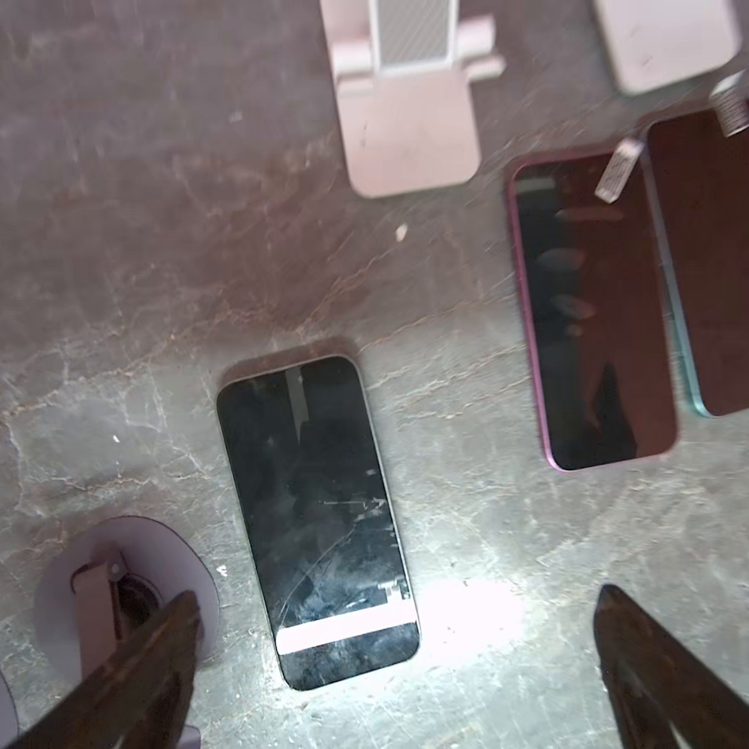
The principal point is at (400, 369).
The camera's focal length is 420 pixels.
- Starting at the gripper's fingertips, how far do you go along each camera axis (x right, y down, z forward) to get to the dark phone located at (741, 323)? Answer in cm as x, y, z.
= (17.8, -7.3, 12.3)
